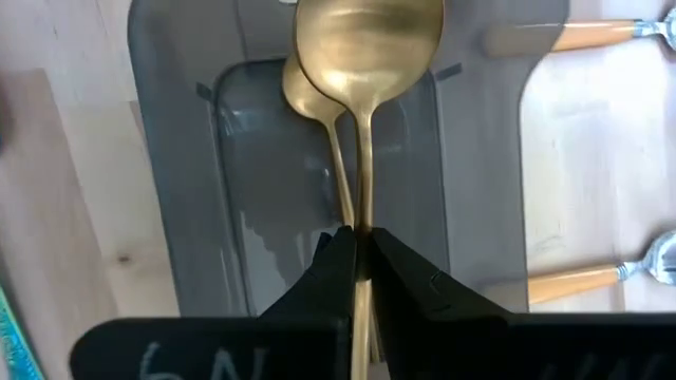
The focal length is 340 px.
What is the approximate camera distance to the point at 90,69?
0.155 meters

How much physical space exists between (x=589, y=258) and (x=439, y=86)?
15.6 centimetres

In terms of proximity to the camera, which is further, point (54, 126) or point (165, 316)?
point (165, 316)

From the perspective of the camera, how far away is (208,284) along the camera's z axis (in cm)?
17.7

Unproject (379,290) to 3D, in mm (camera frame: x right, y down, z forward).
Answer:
(11, 27, 89)

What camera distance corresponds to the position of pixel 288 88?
171 mm

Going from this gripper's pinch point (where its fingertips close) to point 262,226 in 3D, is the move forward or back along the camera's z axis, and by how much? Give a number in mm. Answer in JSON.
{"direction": "forward", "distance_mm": 70}

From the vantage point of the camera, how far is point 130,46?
158 mm

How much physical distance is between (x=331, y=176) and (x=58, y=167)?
0.128 m

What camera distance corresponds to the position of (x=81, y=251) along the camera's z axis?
0.533 feet

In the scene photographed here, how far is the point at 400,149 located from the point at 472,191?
52 mm

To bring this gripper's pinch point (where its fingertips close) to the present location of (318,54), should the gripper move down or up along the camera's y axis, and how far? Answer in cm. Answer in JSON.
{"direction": "up", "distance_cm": 5.7}

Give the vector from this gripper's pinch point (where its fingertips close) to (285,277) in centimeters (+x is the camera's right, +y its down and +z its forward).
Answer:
(-3.8, 3.0, 7.5)

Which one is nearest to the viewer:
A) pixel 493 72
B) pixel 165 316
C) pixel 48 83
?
pixel 48 83

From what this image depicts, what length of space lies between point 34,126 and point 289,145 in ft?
0.377

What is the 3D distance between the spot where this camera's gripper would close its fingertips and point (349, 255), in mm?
27

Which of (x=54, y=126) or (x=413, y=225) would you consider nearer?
(x=54, y=126)

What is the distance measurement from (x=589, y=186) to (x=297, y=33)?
21.8 centimetres

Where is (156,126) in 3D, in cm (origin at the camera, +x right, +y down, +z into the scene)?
(-8.6, -2.9, 16.4)

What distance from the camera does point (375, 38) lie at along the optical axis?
0.336 feet

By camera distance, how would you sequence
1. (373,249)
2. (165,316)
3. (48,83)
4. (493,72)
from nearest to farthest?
(373,249)
(48,83)
(165,316)
(493,72)

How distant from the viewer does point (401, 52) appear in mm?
105

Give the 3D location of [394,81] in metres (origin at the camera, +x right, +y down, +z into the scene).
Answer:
(0.018, -0.032, 0.106)

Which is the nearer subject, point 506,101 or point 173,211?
point 173,211

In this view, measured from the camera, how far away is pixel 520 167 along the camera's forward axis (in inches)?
8.21

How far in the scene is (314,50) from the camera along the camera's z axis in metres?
0.101

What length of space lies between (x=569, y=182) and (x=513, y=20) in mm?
106
